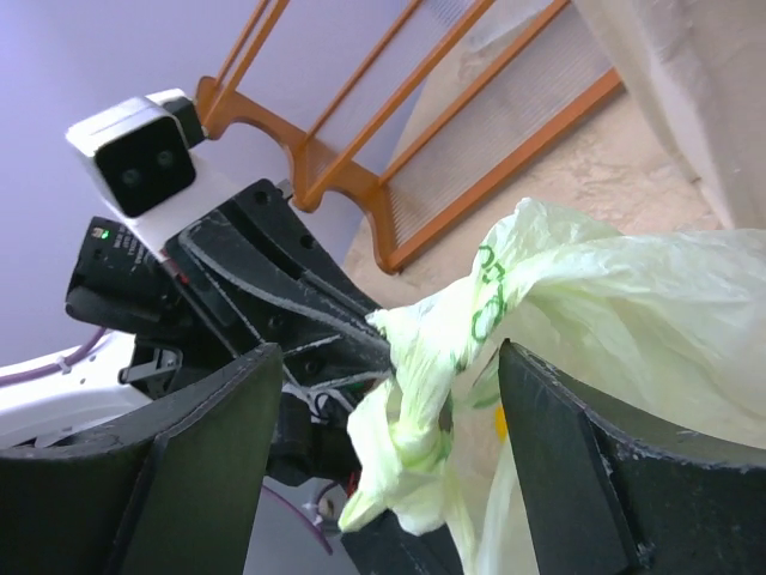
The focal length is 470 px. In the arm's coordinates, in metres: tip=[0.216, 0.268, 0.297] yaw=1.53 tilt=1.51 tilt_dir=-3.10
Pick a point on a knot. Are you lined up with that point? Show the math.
Knot: pixel (419, 419)
Going straight down, the gripper lands at: (723, 481)
Error right in the image ≈ -0.015 m
Error up in the image ≈ -0.012 m (as if seen from straight overhead; perspective puts the point's pixel above the landing spot)
Image right, in the arm's axes = (cos(yaw), sin(yaw)) = (cos(1.53), sin(1.53)) = (0.041, 0.999)
Image up, in the arm's axes = (-sin(yaw), cos(yaw)) = (-0.999, 0.041)
Move = error right · image right + error up · image up = -0.015 · (0.041, 0.999) + (-0.012) · (-0.999, 0.041) = (0.011, -0.015) m
New position = tip + move = (0.216, 0.268) + (0.011, -0.015) = (0.227, 0.253) m
Length of the move = √(0.011² + (-0.015)²) = 0.019 m
Lined up (within 0.02 m)? 0.019 < 0.02, so yes
